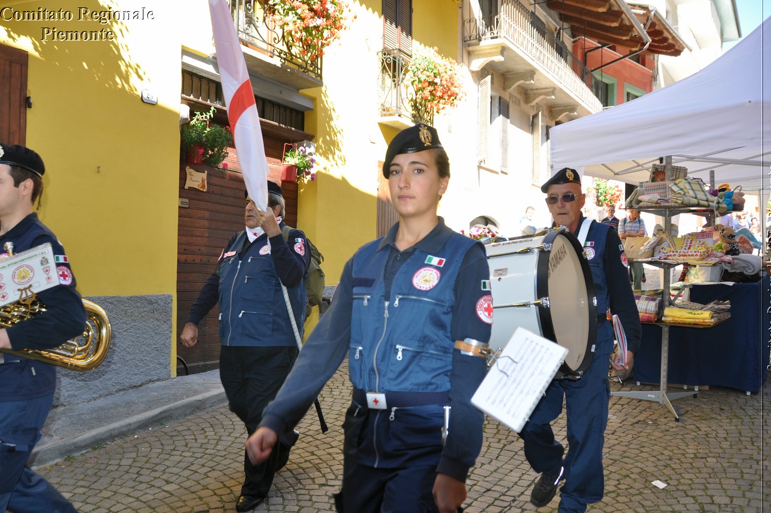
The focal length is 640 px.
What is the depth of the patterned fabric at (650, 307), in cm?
688.3
